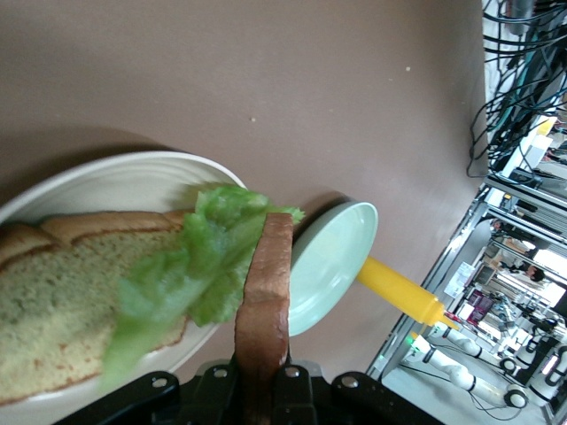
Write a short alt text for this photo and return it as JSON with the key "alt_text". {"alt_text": "A black gripper holds a slice of bread beside a plate with bread and lettuce."}
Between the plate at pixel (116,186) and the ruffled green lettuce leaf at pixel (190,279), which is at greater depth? the ruffled green lettuce leaf
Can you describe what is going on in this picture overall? A gripper is holding a slice of bread next to a white plate that has bread and a green lettuce leaf on it, as if a sandwich is being made. A pale green dish and a yellow bottle are nearby. The background shows a cluttered workspace with cables and white robot arms.
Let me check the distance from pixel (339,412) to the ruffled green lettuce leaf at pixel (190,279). 5.6 in
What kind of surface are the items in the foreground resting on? They are resting on a plain brownish tabletop.
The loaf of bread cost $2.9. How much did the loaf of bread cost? $2.9
